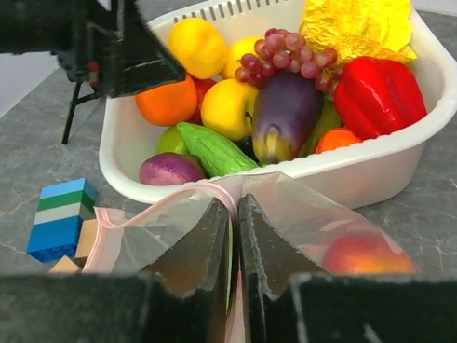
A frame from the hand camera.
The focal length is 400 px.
Looking at this photo, what's the depth of the eggplant seen at (288, 110)?
(a) 40 cm
(b) 80 cm
(c) 20 cm
(d) 10 cm
=> (a) 40 cm
Looking at this photo, what's the depth of the white basket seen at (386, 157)?
(a) 35 cm
(b) 22 cm
=> (a) 35 cm
Looking at this photo, what's the depth of the red pepper?
(a) 59 cm
(b) 36 cm
(c) 21 cm
=> (b) 36 cm
Would the gripper have to move left or right to meet the eggplant seen at (288, 110)?
(a) right
(b) left
=> (a) right
Give me the side offset to the red pepper, measured from the fingertips.
(a) 13 cm to the left
(b) 13 cm to the right
=> (b) 13 cm to the right
In the left-right direction, how far is the white basket from the fingers?
(a) 13 cm to the left
(b) 13 cm to the right
=> (b) 13 cm to the right
